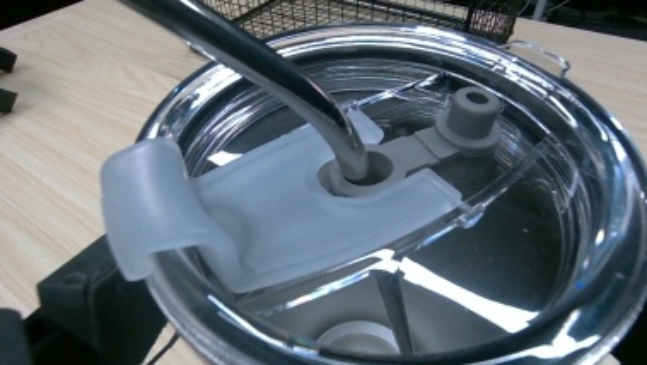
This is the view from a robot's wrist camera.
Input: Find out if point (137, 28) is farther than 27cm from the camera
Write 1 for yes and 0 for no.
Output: 1
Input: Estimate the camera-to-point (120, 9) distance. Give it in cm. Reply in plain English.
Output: Along the camera's viewing axis, point (120, 9) is 54.5cm out.
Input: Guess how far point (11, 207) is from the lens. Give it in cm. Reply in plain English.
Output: In camera coordinates, point (11, 207) has a depth of 28.5cm.
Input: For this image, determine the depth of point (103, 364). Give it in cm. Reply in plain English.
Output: The camera sees point (103, 364) at a depth of 6.1cm.
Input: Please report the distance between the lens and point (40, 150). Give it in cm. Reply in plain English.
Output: The distance from the camera to point (40, 150) is 33.0cm.
